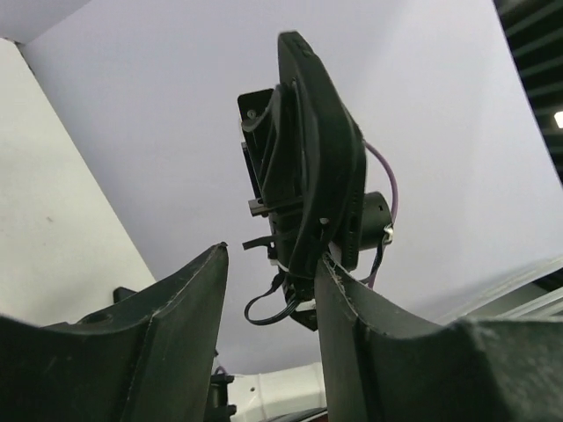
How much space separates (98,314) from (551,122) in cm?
307.8

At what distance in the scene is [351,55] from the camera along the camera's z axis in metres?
0.740

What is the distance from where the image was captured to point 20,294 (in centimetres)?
44.8

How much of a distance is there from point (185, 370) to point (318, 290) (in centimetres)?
5.5

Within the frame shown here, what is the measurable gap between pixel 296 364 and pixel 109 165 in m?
0.647

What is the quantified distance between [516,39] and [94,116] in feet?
9.019

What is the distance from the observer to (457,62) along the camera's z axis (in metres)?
0.748

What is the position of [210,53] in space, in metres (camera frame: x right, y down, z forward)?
(-0.147, -0.344, 0.731)

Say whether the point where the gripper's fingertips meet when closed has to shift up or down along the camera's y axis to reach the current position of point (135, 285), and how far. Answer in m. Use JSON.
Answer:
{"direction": "down", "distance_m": 0.122}

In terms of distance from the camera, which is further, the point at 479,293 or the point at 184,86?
the point at 479,293

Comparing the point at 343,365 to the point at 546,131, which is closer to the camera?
the point at 343,365

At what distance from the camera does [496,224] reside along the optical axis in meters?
0.814

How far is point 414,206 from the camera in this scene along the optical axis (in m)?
0.803

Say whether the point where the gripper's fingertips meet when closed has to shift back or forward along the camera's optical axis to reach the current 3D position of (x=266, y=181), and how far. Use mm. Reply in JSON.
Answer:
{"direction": "forward", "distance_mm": 81}

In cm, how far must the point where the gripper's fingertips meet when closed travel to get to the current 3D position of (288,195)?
9.7

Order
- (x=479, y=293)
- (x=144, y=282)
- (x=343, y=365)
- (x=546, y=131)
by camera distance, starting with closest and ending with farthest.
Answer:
(x=343, y=365)
(x=144, y=282)
(x=479, y=293)
(x=546, y=131)

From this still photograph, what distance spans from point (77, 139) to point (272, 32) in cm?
48.6

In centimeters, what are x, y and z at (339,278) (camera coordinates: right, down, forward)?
(1.8, 1.9, 10.6)

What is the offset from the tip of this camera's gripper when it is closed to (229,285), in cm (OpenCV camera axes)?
(-11.4, 14.9, 66.9)

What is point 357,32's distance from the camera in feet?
2.401

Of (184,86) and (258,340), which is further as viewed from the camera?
(258,340)

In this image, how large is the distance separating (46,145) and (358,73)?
0.641 metres

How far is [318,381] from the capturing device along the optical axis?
51.0cm

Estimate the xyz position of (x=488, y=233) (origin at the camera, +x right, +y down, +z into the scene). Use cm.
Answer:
(49.8, 4.4, 81.8)

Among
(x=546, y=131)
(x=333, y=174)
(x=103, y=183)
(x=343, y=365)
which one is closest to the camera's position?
(x=343, y=365)

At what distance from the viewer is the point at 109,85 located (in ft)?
2.446

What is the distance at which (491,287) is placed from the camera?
843 mm
